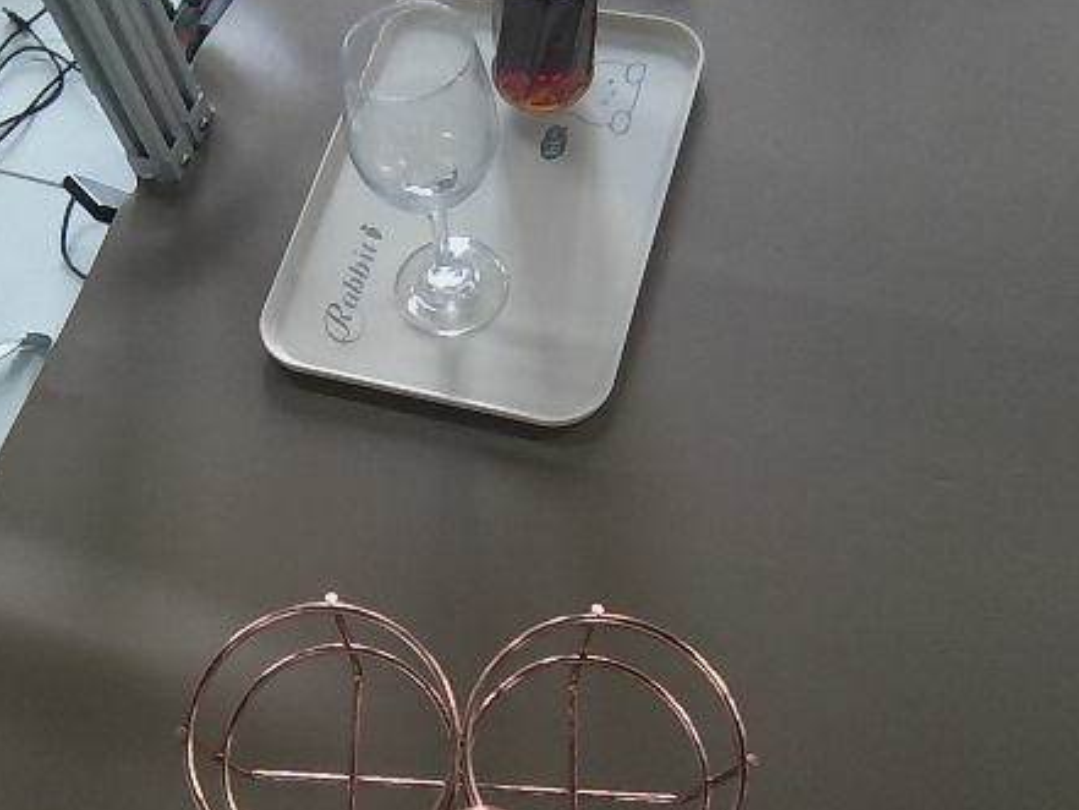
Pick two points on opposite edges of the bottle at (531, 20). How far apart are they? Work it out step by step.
True span: about 5.9 cm
Edges: (493, 20), (595, 20)
Span in pixels = 595 - 493 = 102 px
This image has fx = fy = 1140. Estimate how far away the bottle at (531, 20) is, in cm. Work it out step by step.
Depth = focal length * true span / span in pixels = 1140 * 5.9 / 102 = 65.9 cm
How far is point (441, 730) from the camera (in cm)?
60.5
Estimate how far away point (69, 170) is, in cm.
92.0
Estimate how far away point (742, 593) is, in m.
0.604
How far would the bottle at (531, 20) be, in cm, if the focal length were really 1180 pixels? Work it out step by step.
Depth = focal length * true span / span in pixels = 1180 * 5.9 / 102 = 68.3 cm
